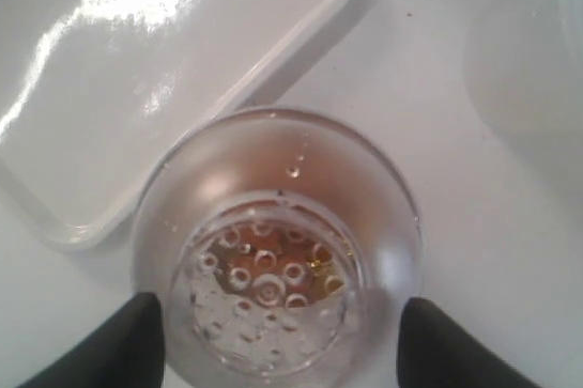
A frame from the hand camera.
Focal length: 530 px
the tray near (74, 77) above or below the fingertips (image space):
above
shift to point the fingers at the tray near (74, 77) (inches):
left by 4.5, then up by 1.5
